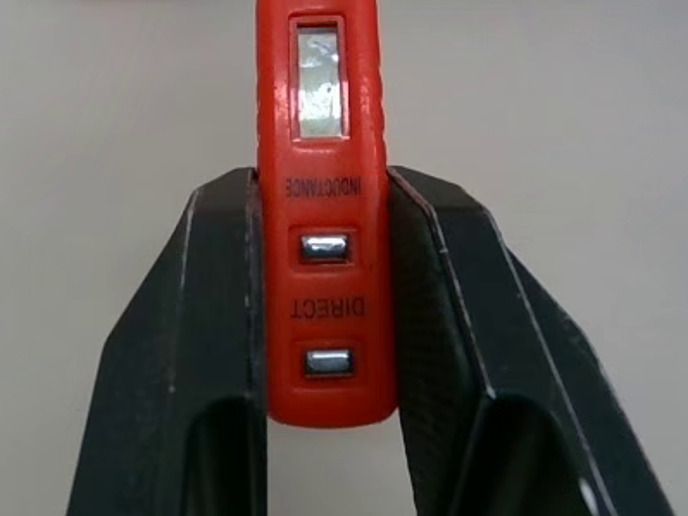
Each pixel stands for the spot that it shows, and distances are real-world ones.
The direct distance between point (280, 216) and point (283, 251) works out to 4 mm.
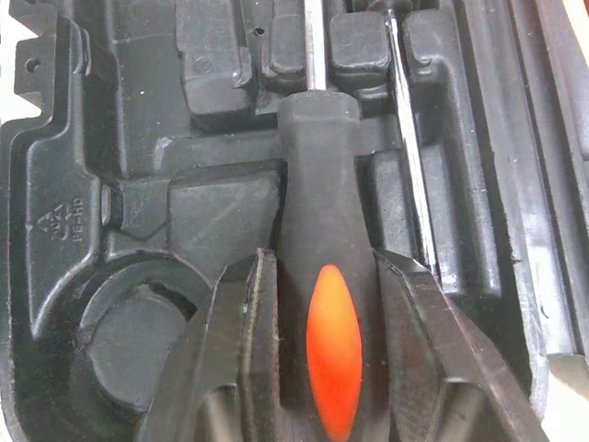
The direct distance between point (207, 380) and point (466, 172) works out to 83 mm.
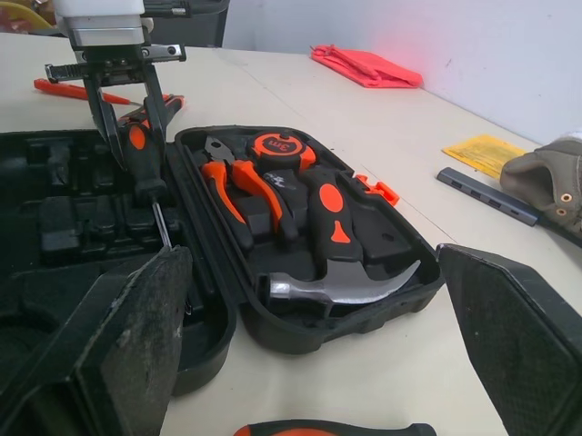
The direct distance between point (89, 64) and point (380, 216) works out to 231 mm.
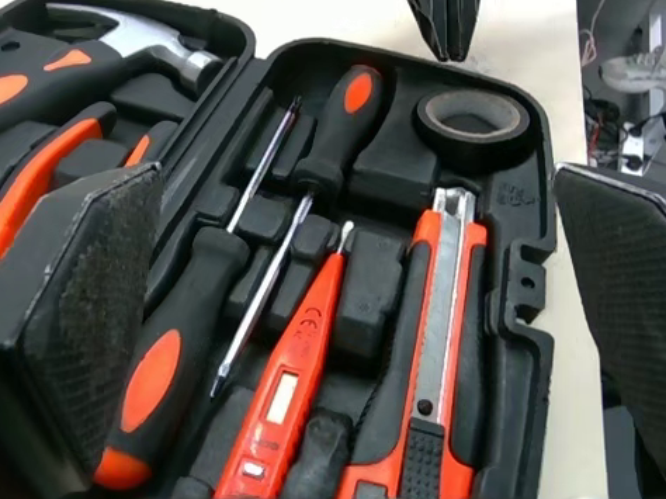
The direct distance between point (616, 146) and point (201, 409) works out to 1262 mm.
